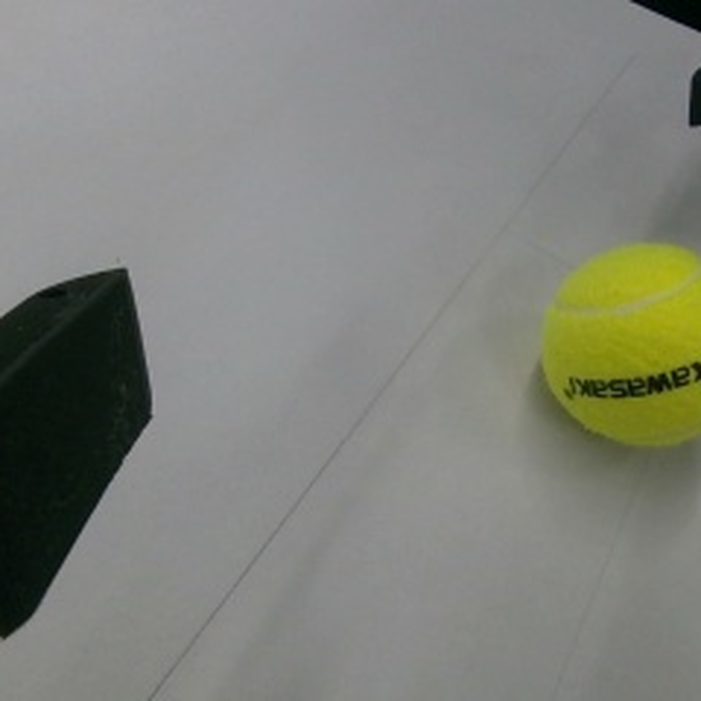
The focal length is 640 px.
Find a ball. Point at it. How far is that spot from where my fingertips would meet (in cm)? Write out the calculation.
Where the fingertips would meet: pixel (430, 323), depth ≈ 10.8 cm
Ball: pixel (649, 346), depth ≈ 18.2 cm
Ahead = object depth - fingertip depth = 18.2 - 10.8 = 7.4 cm
Right of the fingertips ≈ 6.6 cm
Down from the fingertips ≈ 0.3 cm
Straight-line distance = √(ahead² + right² + down²) = √(7.4² + 6.6² + 0.3²) = 9.9 cm
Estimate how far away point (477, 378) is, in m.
0.233
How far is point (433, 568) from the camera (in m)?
0.192
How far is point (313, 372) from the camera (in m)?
0.221
